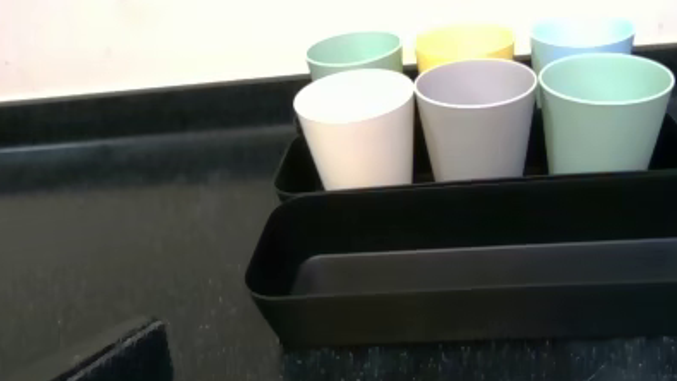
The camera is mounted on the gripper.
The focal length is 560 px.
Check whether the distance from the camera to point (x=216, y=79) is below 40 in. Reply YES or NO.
YES
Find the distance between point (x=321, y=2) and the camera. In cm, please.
Maybe 45.8 cm.
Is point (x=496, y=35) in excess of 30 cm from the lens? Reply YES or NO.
YES
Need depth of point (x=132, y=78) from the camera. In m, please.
Maybe 0.521 m.
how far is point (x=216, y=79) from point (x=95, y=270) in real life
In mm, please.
They're about 201 mm apart.
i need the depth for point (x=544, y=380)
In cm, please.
Maybe 25.5 cm.
